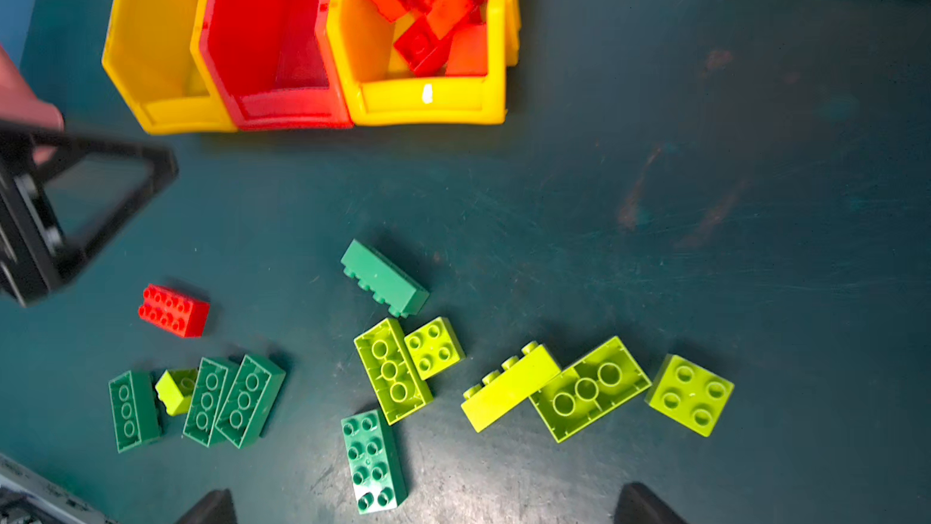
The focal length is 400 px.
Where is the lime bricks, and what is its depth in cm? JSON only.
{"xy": [588, 386], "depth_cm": 25.4}
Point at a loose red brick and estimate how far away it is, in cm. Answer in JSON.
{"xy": [175, 309], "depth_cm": 37.5}
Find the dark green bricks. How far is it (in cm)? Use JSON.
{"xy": [373, 461], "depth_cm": 29.3}
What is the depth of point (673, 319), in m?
0.253
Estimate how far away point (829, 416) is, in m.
0.222
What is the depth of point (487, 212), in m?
0.304
